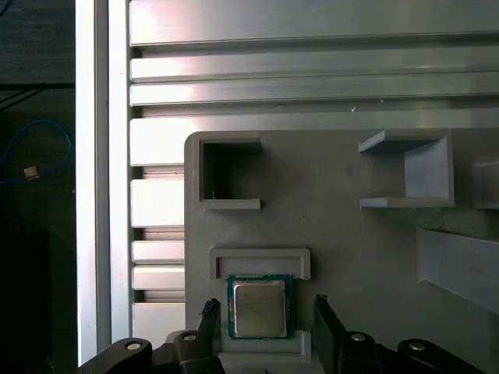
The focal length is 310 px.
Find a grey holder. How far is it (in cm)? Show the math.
Pixel: (425, 148)
Edges: (405, 131), (407, 207)
Apparent size = √((407 - 405)² + (207 - 131)²) = 76 px
True size ≈ 3.8 cm
Distance from the camera = focal length × true size / apparent size = 310 × 3.8 / 76 = 15.5 cm
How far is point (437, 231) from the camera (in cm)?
17.2
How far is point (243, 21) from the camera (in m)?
0.200
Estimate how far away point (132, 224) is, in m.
0.201
